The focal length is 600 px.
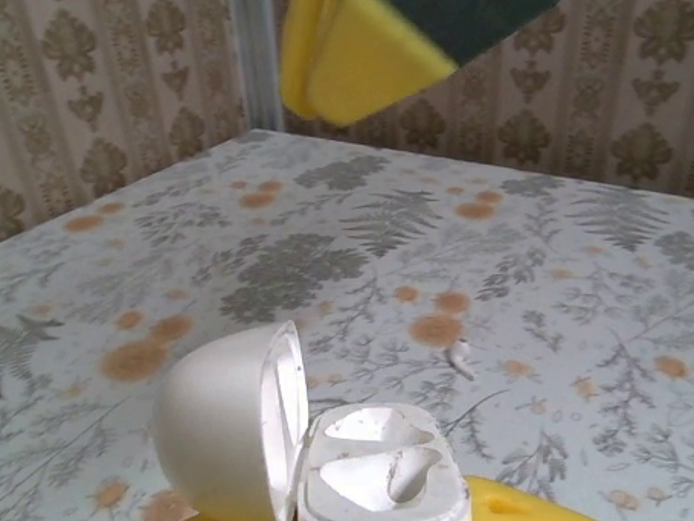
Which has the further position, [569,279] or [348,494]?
[569,279]

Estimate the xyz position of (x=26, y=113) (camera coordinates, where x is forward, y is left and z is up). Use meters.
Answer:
(0.626, 0.327, 0.150)

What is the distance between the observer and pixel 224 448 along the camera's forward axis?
6.3 cm

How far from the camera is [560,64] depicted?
68.9cm

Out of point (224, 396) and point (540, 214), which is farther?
point (540, 214)

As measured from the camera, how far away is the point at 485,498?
77mm

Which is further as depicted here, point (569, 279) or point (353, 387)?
point (569, 279)

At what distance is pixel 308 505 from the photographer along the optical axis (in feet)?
0.205

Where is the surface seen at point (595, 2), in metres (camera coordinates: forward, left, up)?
(0.643, -0.270, 0.280)

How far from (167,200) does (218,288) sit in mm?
218

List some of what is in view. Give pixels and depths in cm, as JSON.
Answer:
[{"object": "flipped-lid charging case", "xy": [383, 497], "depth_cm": 7.1}, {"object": "tiny earbud", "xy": [461, 363], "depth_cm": 40.4}]

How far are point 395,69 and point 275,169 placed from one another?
0.611 metres

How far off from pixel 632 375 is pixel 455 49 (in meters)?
0.313

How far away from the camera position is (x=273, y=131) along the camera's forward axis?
0.935m

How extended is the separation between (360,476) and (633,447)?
318 mm

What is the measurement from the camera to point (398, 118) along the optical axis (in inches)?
32.75

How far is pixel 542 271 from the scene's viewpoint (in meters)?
0.507

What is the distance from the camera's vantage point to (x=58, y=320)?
1.567 ft
